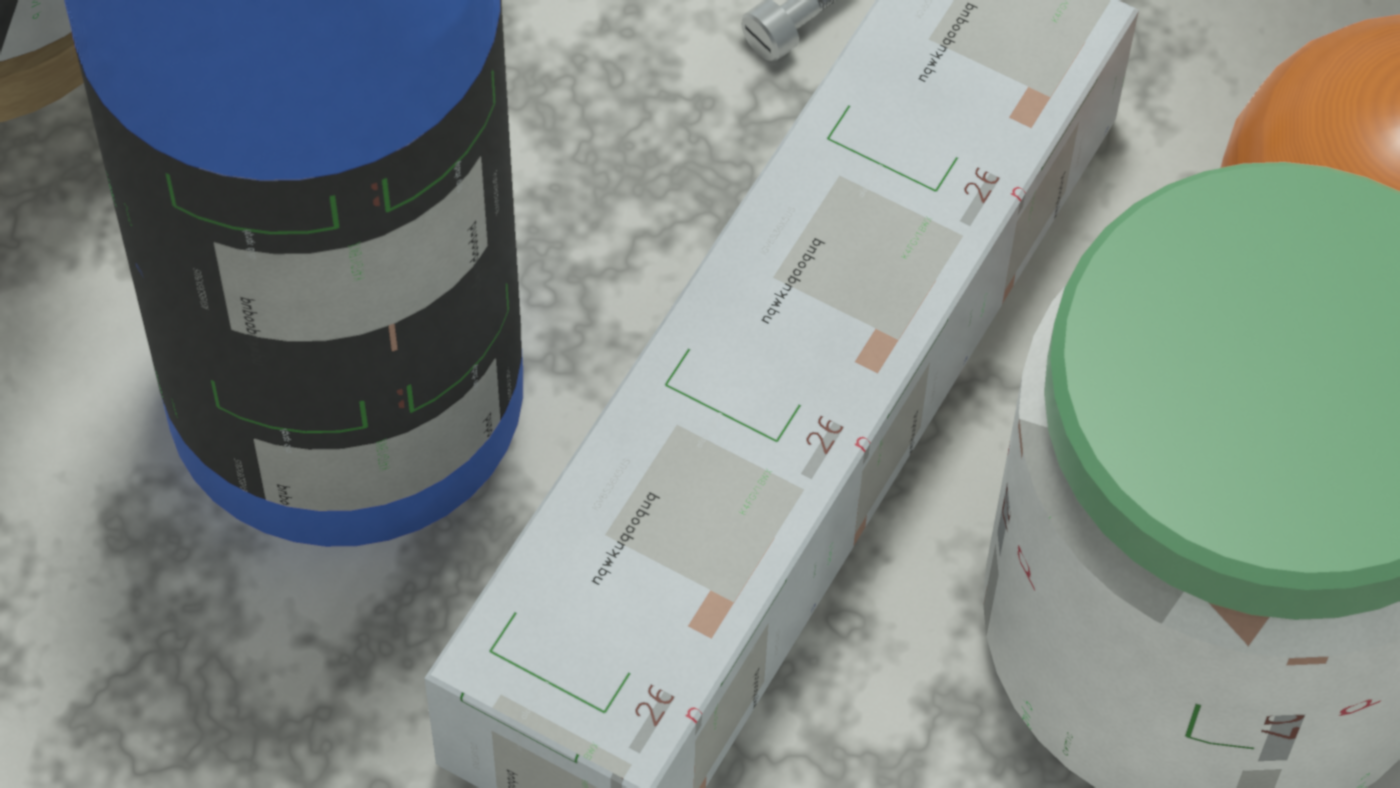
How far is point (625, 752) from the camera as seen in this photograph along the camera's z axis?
23.88 inches

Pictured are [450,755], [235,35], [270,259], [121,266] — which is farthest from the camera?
[121,266]

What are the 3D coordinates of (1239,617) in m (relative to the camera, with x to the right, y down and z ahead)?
(0.086, 0.036, 0.573)

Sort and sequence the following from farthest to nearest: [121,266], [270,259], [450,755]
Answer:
[121,266]
[450,755]
[270,259]

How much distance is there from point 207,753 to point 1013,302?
0.580ft

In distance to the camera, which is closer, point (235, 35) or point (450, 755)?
point (235, 35)

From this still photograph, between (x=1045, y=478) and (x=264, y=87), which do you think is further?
(x=1045, y=478)

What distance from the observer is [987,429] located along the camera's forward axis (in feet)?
2.236

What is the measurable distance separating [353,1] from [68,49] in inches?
5.57

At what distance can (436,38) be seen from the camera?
21.36 inches

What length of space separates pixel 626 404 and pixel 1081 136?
0.111 m

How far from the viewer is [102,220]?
0.701 meters

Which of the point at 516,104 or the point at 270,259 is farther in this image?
the point at 516,104

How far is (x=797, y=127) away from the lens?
667mm

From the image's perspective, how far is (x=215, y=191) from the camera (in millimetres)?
561

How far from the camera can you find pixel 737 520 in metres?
0.628

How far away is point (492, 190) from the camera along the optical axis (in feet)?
1.964

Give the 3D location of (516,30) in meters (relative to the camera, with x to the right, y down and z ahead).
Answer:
(-0.037, -0.073, 0.724)

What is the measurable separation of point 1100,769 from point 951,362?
8.5 cm

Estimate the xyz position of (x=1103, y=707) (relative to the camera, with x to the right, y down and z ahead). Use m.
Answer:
(0.069, 0.053, 0.613)

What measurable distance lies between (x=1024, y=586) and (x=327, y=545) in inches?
5.34

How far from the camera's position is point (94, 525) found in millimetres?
669

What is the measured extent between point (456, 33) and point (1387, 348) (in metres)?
0.158
